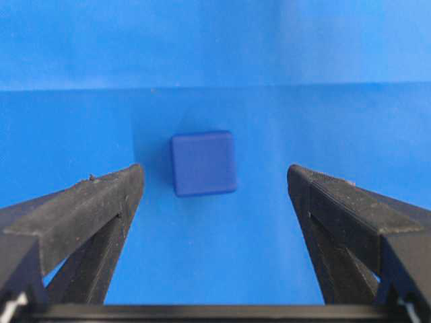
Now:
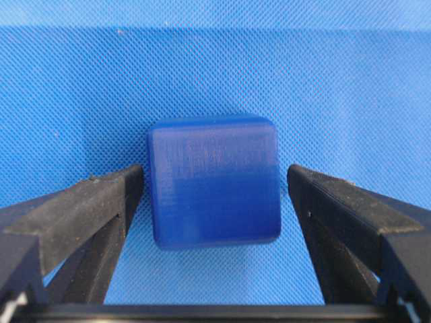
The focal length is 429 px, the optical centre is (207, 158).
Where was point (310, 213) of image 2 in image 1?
on the gripper
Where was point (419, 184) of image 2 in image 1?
hidden
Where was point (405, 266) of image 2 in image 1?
on the gripper
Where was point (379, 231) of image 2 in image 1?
on the gripper
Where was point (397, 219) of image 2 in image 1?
on the gripper
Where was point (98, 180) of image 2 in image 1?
on the gripper
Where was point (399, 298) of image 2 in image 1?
on the gripper
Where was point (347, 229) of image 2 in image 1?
on the gripper
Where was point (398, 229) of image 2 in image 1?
on the gripper
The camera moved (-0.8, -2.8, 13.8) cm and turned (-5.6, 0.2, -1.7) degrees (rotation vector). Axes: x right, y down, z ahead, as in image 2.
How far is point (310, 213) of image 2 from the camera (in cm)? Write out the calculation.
In image 1: it moves with the camera, so can't triangulate
Depth by eye ≈ 14.4 cm
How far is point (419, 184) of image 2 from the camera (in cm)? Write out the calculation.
In image 1: hidden, so can't triangulate
Depth by eye ≈ 18.1 cm
